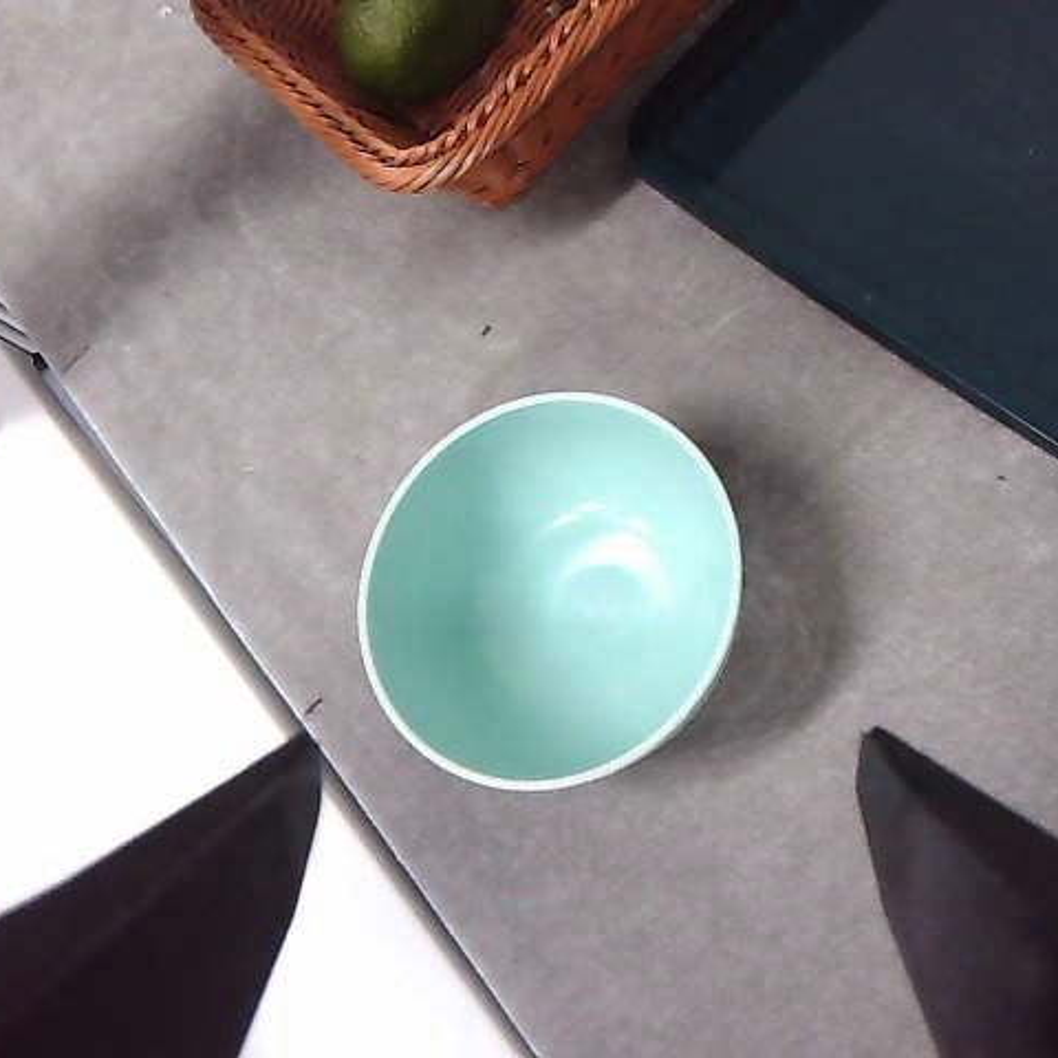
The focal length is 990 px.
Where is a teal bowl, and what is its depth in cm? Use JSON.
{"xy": [552, 587], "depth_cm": 35.2}
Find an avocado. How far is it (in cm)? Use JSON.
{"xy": [415, 40], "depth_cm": 41.4}
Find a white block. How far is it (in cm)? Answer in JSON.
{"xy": [65, 638], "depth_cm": 42.0}
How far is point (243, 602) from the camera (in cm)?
39.7
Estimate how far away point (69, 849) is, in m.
0.39
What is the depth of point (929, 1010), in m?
0.10
